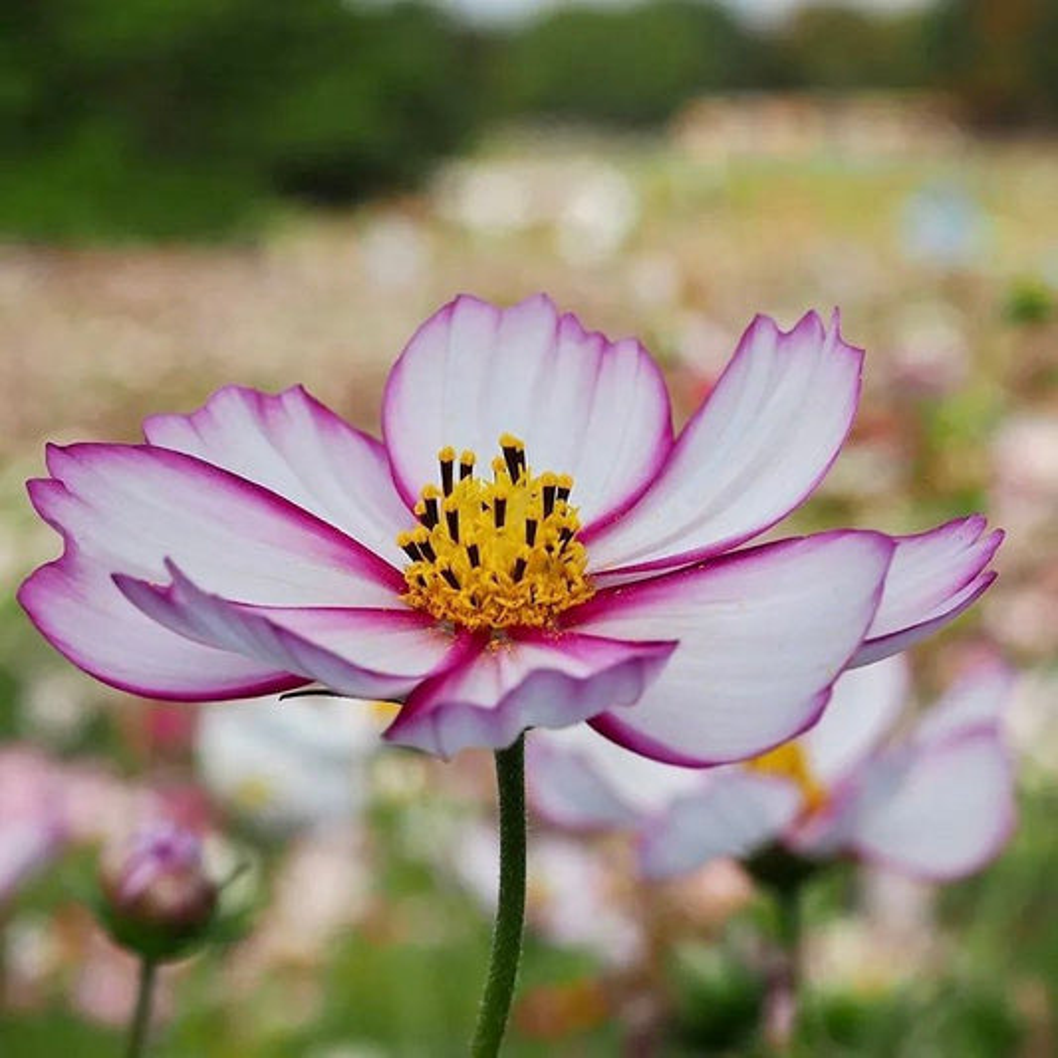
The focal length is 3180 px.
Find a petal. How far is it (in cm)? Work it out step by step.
Location: (205, 529)
Edges: (30, 485), (399, 588)
Span in the image = √((399 - 30)² + (588 - 485)²) = 383 px
Physical span ≈ 2.9 cm
Distance = focal length × physical span / span in the image = 3180 × 2.9 / 383 = 24.1 cm
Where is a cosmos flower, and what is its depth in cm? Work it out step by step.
Location: (505, 542)
Edges: (28, 582), (997, 542)
Span in the image = √((997 - 28)² + (582 - 542)²) = 970 px
Physical span ≈ 7.4 cm
Distance = focal length × physical span / span in the image = 3180 × 7.4 / 970 = 24.3 cm
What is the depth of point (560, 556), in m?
0.25
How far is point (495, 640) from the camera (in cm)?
24.4
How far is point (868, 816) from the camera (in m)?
0.33
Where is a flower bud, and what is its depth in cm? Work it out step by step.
Location: (157, 890)
Edges: (157, 822), (157, 957)
Span in the image = 957 - 822 = 135 px
Physical span ≈ 1.3 cm
Distance = focal length × physical span / span in the image = 3180 × 1.3 / 135 = 30.6 cm
